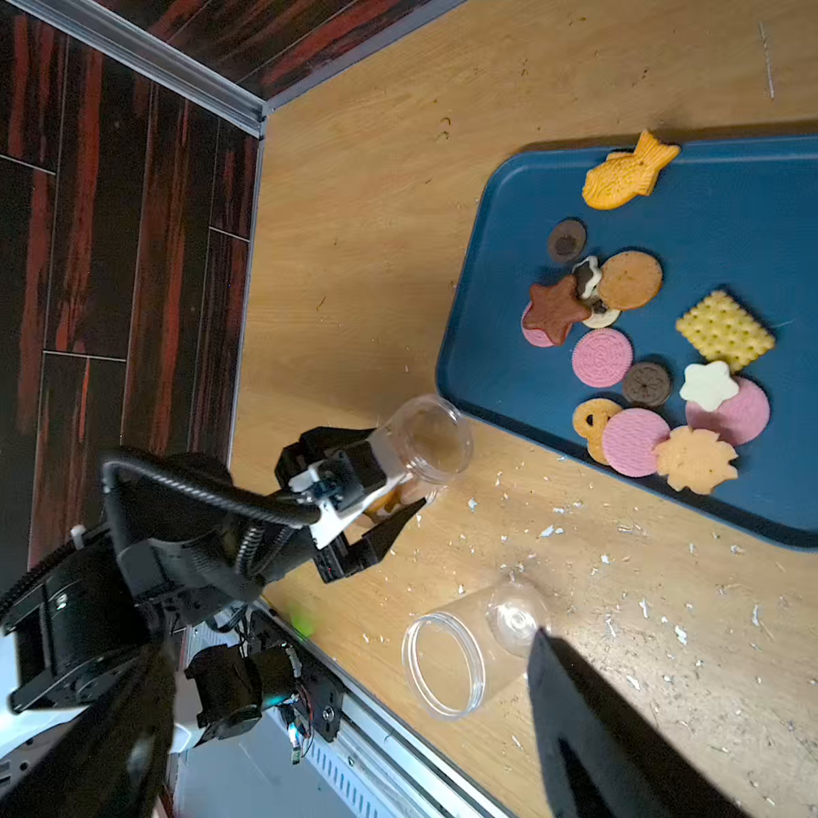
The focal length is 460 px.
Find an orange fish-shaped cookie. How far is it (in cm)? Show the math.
Position in the image: (622, 180)
Edge pixels: (617, 152), (646, 195)
Span in the image = sqrt((646 - 617)^2 + (195 - 152)^2) = 52 px
True span ≈ 3.6 cm
Depth = focal length * true span / span in the image = 460 * 3.6 / 52 = 31.8 cm
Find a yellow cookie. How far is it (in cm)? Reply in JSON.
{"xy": [731, 339], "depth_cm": 29.2}
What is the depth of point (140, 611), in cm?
28.0
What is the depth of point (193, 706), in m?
0.493
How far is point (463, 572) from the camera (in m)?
0.439
